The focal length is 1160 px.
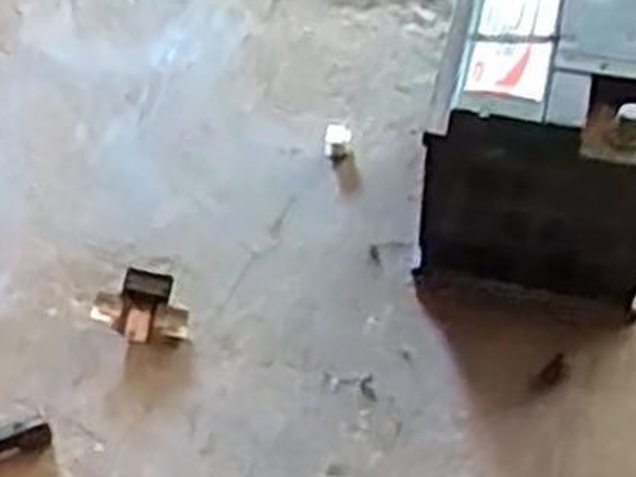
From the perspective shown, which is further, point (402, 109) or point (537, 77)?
point (402, 109)

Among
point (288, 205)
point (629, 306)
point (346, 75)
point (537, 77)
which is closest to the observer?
point (537, 77)

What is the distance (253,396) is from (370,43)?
39.3cm

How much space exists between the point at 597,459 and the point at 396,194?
282 mm

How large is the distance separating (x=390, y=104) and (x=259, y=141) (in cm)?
12.6

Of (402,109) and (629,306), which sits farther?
(402,109)

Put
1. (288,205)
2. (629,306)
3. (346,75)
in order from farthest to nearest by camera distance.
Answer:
(346,75) → (288,205) → (629,306)

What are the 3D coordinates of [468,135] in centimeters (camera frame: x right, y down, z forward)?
(9.8, -6.7, 76.4)

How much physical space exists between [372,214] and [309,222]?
52 millimetres

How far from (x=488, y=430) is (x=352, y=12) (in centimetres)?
46.9

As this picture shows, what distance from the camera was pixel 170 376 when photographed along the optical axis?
854 millimetres

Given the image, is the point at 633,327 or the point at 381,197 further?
the point at 381,197

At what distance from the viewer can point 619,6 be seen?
31.92 inches

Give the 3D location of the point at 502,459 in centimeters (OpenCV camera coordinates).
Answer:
(12.4, 14.9, 79.6)

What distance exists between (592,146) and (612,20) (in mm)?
105

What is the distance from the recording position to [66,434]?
0.818 m

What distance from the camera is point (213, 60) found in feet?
3.480

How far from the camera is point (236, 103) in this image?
103.7cm

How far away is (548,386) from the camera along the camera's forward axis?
848 mm

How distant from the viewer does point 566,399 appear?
0.829 meters

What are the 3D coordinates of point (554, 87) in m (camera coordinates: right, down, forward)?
(0.151, -0.097, 0.756)

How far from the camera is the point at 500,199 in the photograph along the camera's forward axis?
79.0 cm

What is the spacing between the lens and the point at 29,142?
99.5cm
